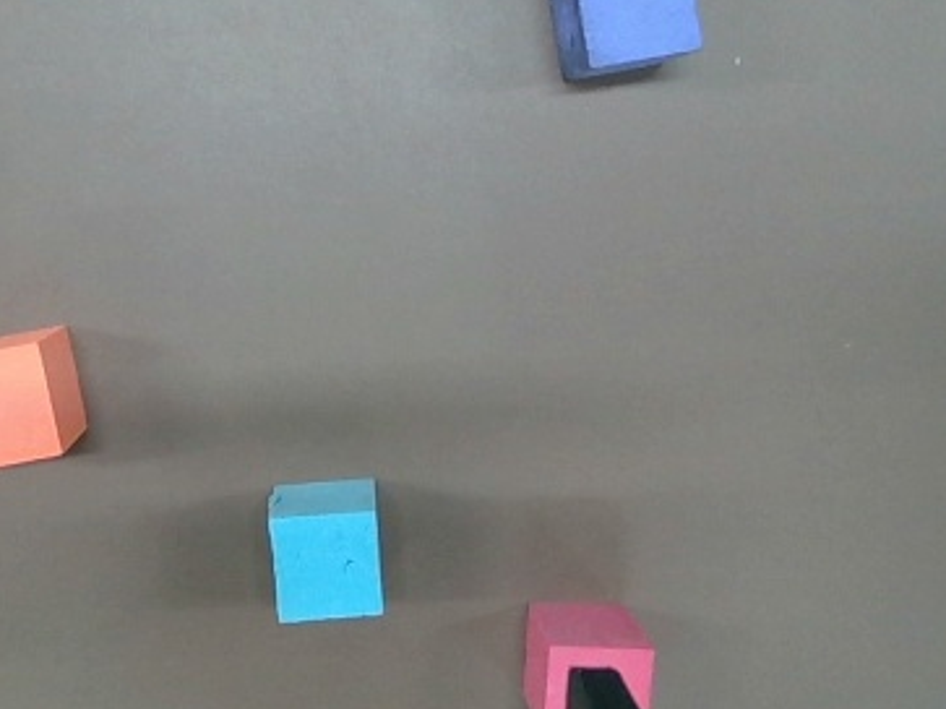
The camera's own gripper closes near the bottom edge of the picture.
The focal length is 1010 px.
1. In a straight line, how far is the block at (6, 389) from the fingertips? Give it in m.
0.399
